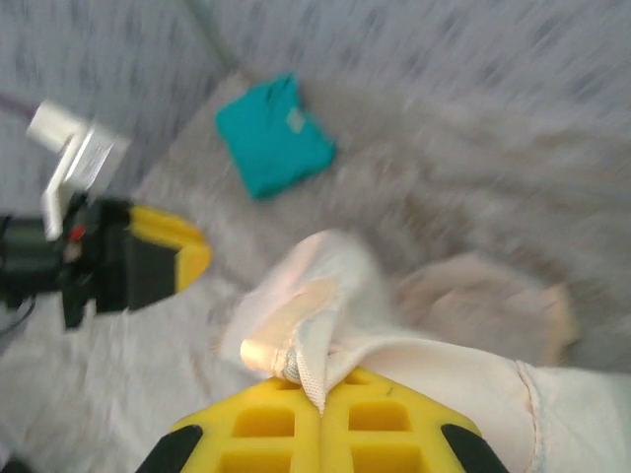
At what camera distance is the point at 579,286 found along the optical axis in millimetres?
402

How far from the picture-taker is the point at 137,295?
0.875 ft

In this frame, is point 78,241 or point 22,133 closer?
point 78,241

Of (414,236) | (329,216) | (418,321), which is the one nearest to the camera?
(418,321)

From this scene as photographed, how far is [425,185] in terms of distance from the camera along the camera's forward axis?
0.519 metres

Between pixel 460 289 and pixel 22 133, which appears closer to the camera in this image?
pixel 460 289

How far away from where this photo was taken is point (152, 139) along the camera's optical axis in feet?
2.491

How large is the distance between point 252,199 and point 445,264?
305 millimetres

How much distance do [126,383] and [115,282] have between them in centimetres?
32.5

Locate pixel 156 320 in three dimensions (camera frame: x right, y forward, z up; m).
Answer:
(-0.230, 0.548, -0.120)

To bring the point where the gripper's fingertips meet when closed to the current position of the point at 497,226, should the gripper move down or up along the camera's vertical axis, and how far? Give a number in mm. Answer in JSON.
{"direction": "up", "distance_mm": 48}

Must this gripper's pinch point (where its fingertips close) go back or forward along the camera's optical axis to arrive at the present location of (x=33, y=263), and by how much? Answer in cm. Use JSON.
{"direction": "forward", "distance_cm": 14.6}

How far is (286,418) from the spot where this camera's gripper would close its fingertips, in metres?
0.023

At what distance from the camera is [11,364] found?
59.3cm

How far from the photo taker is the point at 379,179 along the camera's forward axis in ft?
1.799

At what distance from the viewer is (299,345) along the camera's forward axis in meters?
0.083

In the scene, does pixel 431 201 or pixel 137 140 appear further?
pixel 137 140

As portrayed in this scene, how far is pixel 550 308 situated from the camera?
401 millimetres

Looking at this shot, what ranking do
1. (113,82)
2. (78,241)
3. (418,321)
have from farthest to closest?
(113,82)
(418,321)
(78,241)

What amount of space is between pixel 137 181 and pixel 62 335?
0.956 ft

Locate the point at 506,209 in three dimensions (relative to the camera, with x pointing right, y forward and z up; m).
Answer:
(0.232, 0.469, 0.034)

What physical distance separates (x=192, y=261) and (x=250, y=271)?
0.848 feet

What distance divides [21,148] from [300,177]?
430mm

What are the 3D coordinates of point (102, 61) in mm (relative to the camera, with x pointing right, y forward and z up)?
(-358, 636, 293)

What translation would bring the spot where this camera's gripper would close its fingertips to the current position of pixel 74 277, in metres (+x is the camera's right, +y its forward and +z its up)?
(-0.154, 0.148, 0.010)

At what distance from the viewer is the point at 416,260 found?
472 millimetres

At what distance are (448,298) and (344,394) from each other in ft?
1.293
